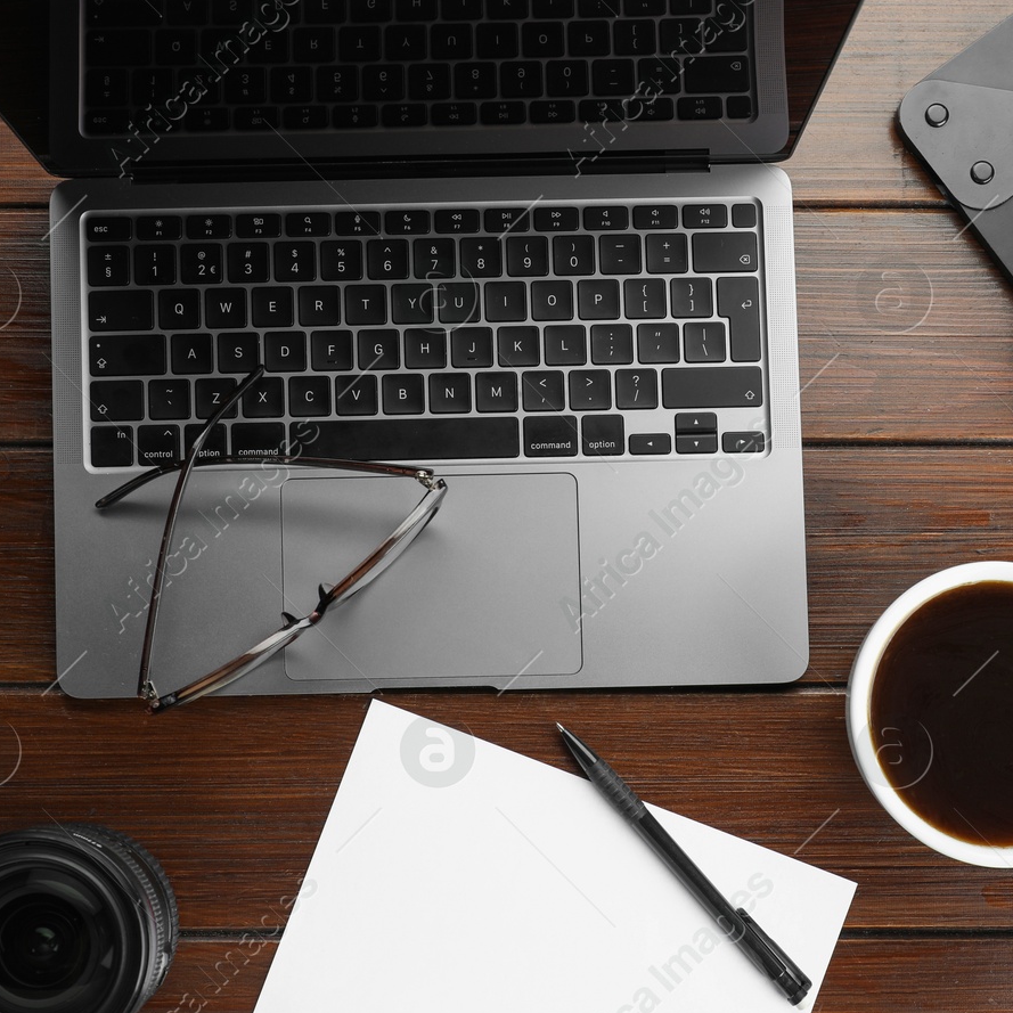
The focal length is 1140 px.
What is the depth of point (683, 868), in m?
0.68
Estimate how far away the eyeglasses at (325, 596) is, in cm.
65.4
